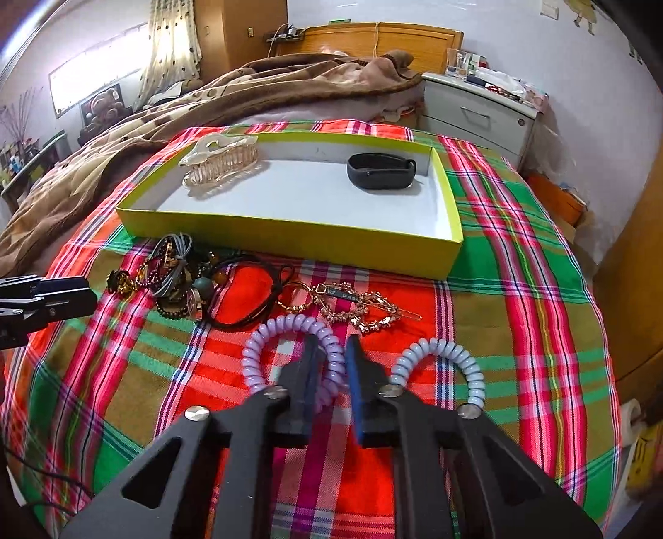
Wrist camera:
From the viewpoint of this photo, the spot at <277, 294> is 14.3 cm away.
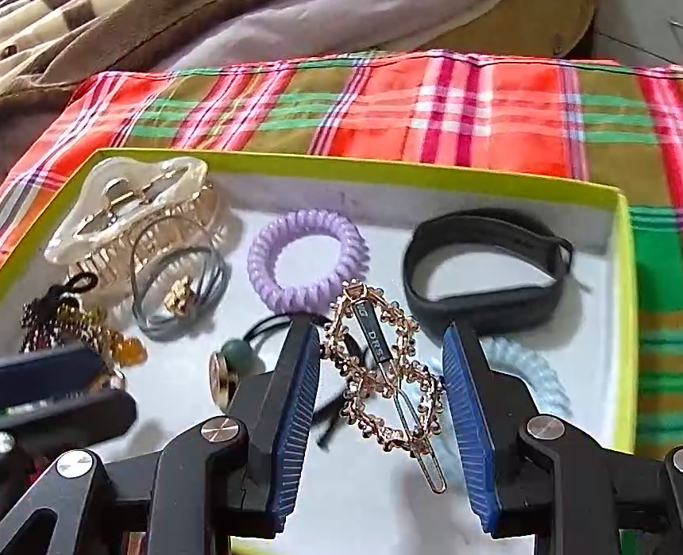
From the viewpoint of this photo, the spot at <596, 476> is 6.5 cm away.
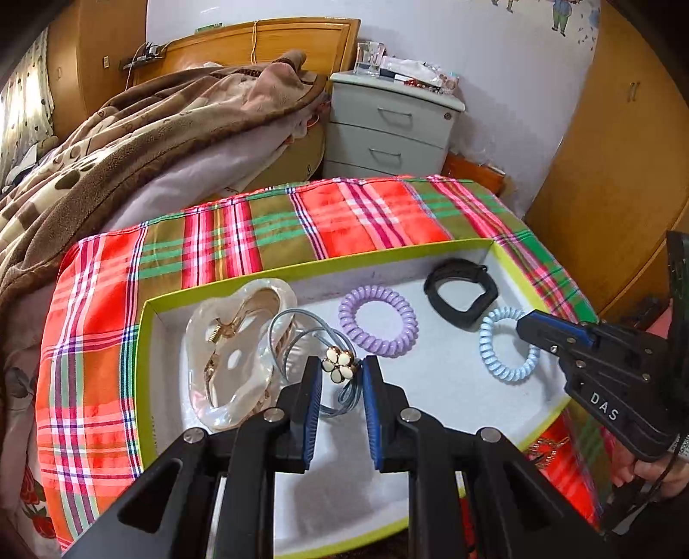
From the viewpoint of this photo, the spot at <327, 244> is 21.3 cm away.
